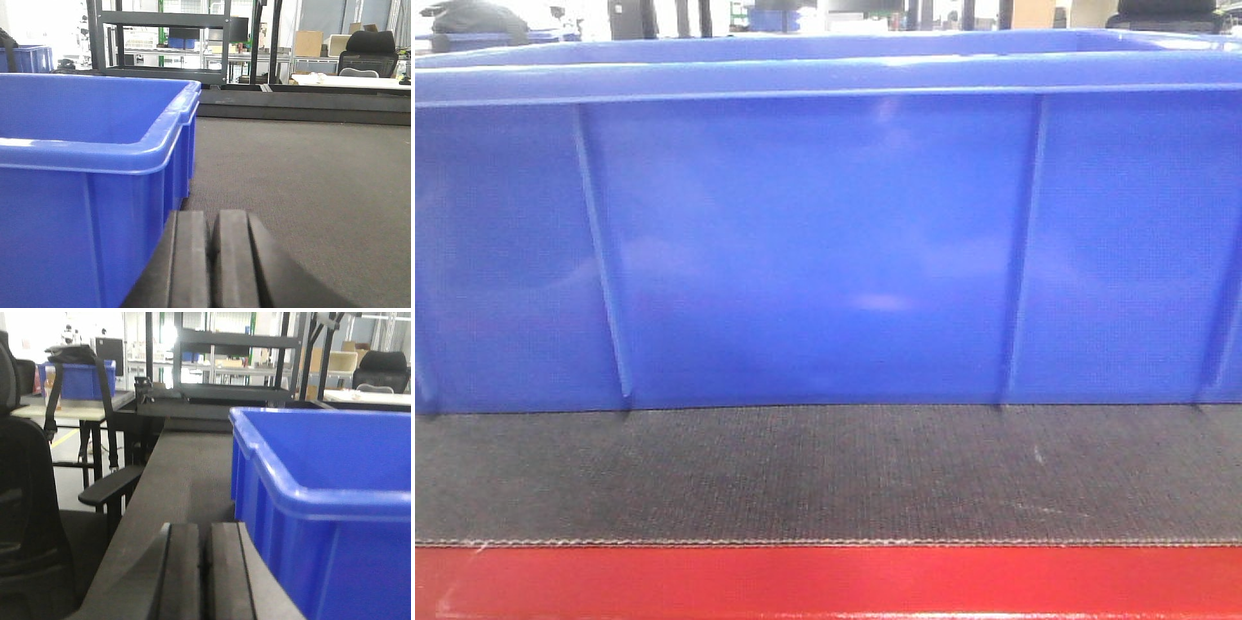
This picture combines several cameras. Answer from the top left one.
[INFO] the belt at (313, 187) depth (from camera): 55.8 centimeters
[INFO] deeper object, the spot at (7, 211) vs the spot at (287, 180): The spot at (287, 180)
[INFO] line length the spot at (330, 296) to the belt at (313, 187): 51.1 centimeters
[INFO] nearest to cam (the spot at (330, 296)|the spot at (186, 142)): The spot at (330, 296)
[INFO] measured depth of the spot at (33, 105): 53.0 centimeters
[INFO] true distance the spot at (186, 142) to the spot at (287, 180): 26.6 centimeters
